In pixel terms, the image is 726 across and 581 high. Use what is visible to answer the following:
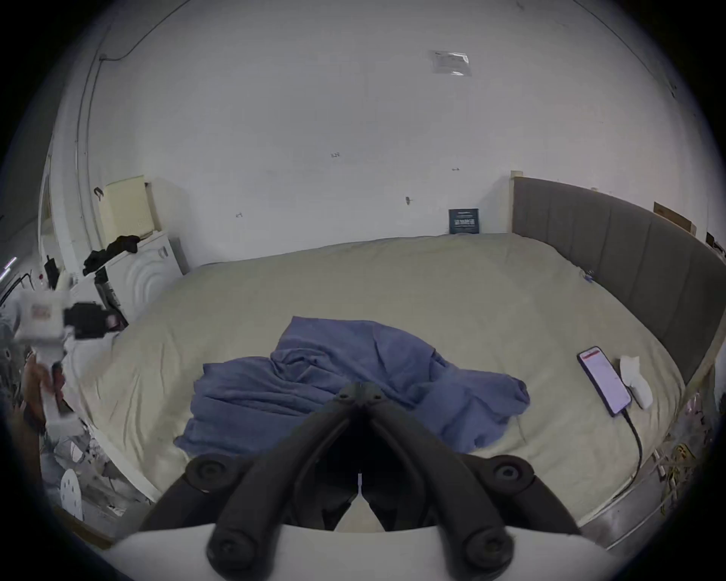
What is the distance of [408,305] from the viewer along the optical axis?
54.0 centimetres

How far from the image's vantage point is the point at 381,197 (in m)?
1.042

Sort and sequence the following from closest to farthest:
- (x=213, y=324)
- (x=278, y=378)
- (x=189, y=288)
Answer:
1. (x=278, y=378)
2. (x=213, y=324)
3. (x=189, y=288)

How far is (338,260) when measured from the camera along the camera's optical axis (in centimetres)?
88.4

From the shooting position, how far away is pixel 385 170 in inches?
38.20

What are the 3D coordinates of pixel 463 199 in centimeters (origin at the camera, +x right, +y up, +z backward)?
(53.6, 49.2, -101.0)

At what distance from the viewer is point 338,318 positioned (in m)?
0.529

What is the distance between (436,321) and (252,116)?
4.378 feet

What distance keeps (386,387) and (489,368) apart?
0.193m

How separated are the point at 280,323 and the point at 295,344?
0.402 feet

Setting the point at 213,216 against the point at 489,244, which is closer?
the point at 489,244

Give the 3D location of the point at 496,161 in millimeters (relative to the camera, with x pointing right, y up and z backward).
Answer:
(720, 700, -880)

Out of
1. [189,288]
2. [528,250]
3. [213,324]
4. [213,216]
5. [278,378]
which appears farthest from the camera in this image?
[213,216]

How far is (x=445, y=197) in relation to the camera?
3.330 feet

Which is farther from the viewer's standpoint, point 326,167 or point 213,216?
point 213,216

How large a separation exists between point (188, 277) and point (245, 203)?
58.1 cm

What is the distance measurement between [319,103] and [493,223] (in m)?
1.144

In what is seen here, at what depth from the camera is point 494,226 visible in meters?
1.061

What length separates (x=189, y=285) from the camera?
91.1cm

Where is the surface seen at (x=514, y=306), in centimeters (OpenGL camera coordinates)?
(37.6, -3.9, -45.1)

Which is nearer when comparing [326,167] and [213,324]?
[213,324]

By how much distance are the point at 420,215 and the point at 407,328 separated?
80.8 centimetres

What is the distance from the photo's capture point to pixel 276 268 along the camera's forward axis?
3.028 ft
